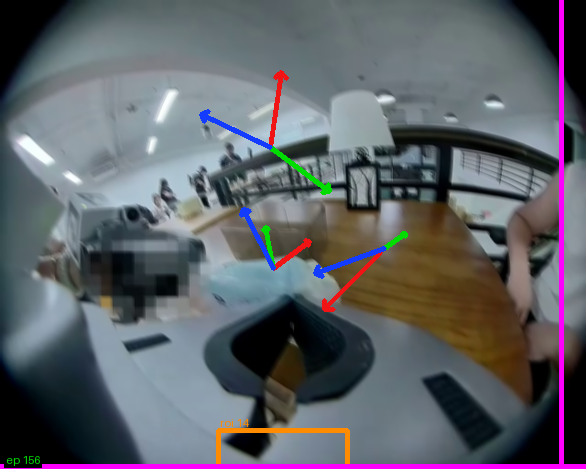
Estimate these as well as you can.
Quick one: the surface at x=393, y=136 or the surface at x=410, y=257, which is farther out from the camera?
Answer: surface at x=393, y=136
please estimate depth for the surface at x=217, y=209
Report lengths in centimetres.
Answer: 80.9
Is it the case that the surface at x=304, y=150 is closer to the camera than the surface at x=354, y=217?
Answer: no
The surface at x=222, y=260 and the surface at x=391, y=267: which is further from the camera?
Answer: surface at x=222, y=260
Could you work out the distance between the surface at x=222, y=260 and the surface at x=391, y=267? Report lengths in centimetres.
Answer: 37.1
